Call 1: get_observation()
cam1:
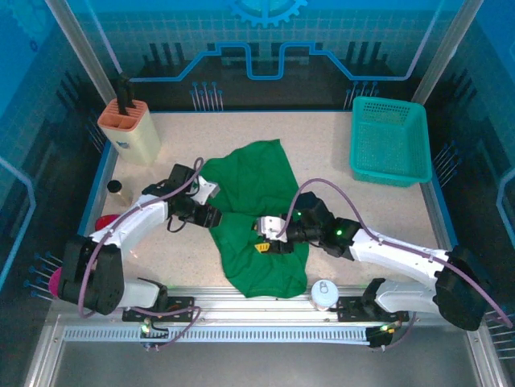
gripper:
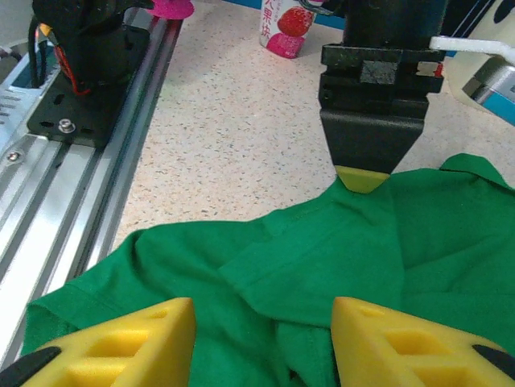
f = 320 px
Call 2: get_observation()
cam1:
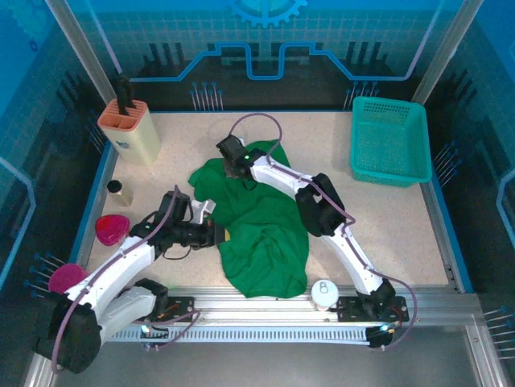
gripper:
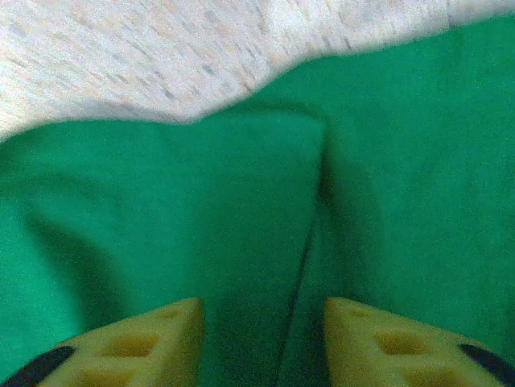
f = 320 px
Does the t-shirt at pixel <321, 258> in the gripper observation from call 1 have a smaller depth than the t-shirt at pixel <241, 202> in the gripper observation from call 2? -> No.
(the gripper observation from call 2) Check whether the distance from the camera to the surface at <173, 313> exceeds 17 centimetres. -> No.
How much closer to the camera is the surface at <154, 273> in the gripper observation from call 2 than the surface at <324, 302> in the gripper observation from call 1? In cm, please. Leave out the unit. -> 8.9
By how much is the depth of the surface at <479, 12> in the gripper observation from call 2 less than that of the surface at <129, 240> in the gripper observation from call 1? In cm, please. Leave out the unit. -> 10.6
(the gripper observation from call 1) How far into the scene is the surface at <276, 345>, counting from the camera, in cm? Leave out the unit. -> 20.9
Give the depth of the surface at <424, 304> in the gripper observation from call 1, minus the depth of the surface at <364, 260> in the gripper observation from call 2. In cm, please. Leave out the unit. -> 14.8
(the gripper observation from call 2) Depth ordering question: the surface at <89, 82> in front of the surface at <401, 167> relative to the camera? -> No.
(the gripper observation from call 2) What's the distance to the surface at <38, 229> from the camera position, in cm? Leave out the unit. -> 11.9
